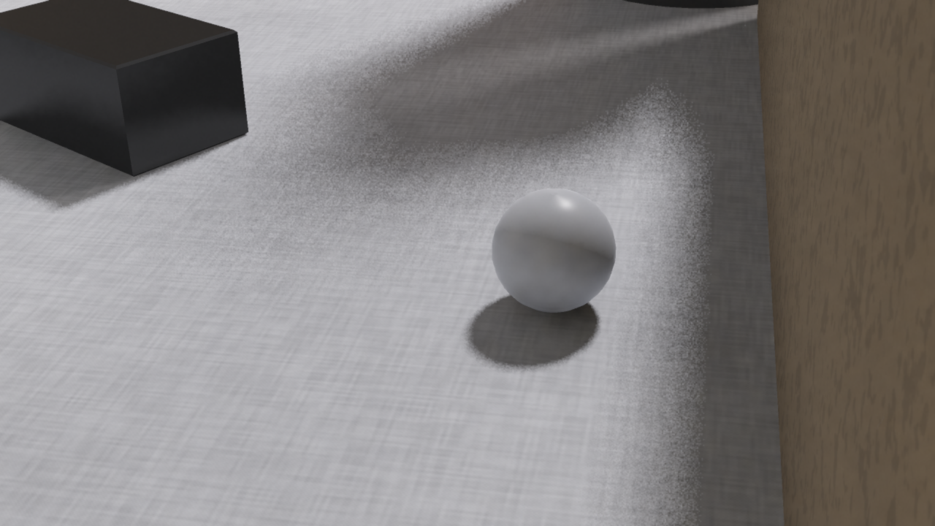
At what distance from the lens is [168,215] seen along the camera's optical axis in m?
0.30

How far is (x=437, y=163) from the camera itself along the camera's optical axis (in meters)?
0.33

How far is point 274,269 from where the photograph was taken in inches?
10.79

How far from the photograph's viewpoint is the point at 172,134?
0.33 m

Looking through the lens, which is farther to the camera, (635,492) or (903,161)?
(635,492)

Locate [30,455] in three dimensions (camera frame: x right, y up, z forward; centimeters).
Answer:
(-7.6, -3.4, 21.5)

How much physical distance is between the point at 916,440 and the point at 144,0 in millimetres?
424

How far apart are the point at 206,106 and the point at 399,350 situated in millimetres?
121

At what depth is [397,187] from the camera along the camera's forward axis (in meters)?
0.31

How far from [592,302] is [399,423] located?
57 mm

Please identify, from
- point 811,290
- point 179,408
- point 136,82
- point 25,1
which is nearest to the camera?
point 811,290

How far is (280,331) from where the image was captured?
0.25 metres

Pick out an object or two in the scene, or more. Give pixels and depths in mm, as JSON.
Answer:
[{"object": "ball", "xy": [554, 250], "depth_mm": 239}]

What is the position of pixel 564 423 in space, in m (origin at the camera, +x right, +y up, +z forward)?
(0.017, -0.029, 0.220)

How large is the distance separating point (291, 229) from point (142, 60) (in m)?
0.06

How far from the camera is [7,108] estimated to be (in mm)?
352

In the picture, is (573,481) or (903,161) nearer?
(903,161)

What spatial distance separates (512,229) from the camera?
0.24 metres
